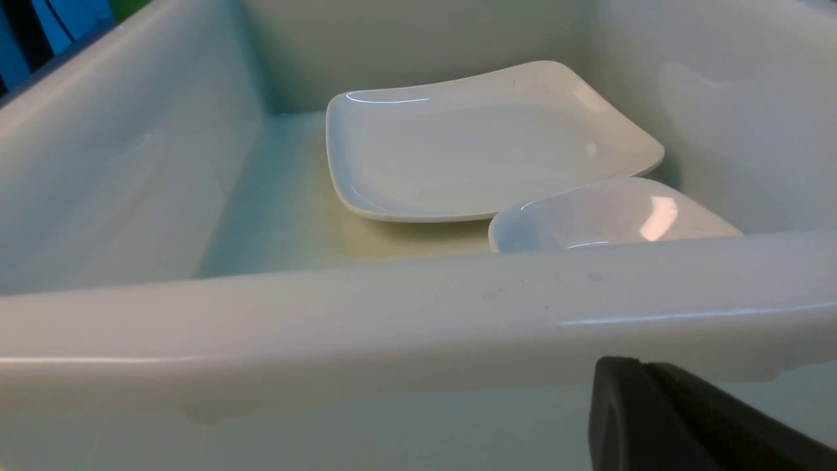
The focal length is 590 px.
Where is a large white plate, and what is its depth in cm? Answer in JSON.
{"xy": [460, 148], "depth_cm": 49.5}
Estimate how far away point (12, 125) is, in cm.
26.4
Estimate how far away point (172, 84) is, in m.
0.42
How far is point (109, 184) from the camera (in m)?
0.32
